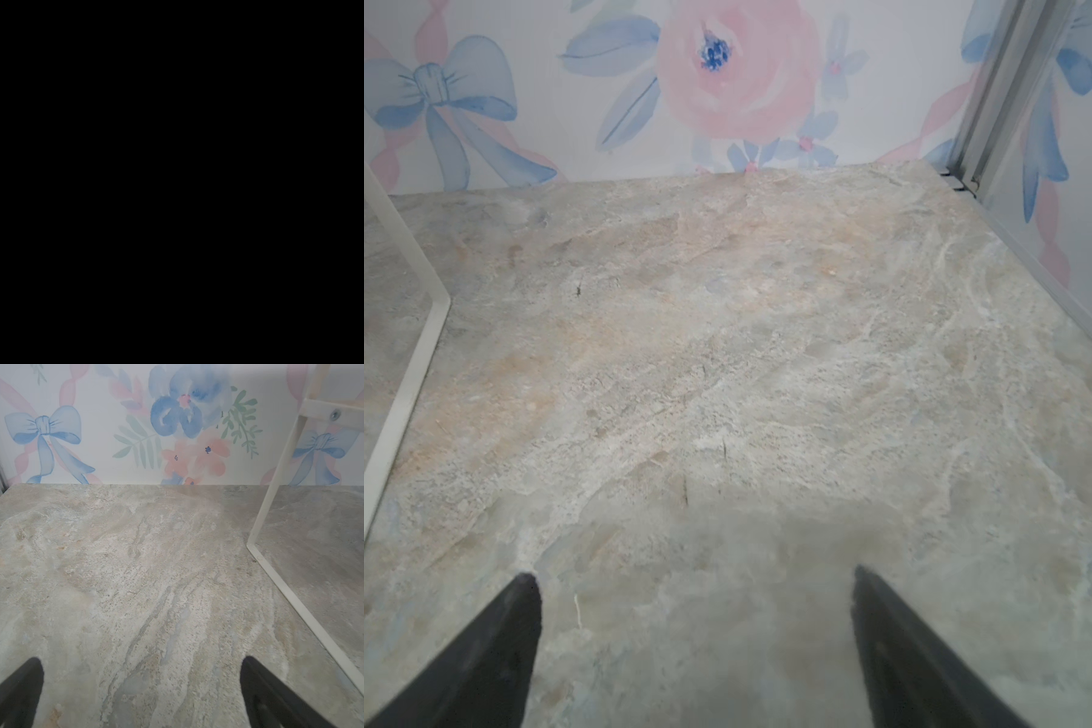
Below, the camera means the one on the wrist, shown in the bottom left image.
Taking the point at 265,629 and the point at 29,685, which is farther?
the point at 265,629

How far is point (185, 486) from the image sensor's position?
44.6 cm

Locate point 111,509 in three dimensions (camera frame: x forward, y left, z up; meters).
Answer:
(0.348, 0.127, 0.060)

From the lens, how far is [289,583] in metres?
0.28

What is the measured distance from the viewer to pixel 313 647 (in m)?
0.22

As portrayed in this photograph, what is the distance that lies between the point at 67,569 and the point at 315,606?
0.29m

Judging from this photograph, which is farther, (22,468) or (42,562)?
(22,468)

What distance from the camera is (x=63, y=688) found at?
14.7 centimetres

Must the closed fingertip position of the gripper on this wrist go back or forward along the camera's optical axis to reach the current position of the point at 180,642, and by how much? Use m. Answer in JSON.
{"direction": "forward", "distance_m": 0.105}

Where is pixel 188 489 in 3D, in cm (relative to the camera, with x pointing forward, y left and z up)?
(43.7, -0.9, 10.9)

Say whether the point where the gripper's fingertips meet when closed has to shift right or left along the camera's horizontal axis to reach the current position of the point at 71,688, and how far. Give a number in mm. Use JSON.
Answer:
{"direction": "left", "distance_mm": 69}

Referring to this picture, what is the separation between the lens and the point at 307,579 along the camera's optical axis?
288 mm

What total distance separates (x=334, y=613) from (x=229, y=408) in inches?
14.23

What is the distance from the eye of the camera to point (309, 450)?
50.9 centimetres

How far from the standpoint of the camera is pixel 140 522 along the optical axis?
0.33m

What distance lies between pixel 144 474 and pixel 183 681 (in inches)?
15.32

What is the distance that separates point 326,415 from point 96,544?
10.65 inches

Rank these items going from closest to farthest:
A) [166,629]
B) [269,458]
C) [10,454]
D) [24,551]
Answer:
[166,629] < [24,551] < [10,454] < [269,458]

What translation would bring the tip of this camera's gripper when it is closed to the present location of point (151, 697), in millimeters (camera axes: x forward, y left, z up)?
(67, 6, -59)

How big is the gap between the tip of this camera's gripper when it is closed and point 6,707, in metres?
0.05

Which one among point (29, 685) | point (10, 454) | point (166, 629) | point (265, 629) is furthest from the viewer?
point (10, 454)

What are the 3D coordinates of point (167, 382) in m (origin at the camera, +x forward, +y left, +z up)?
(0.370, 0.029, 0.272)

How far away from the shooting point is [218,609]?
23.2 cm

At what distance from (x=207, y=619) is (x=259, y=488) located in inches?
13.56

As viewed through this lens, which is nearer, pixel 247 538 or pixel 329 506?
pixel 247 538

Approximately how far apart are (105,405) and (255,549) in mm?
351

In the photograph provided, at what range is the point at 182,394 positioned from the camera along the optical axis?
387 mm
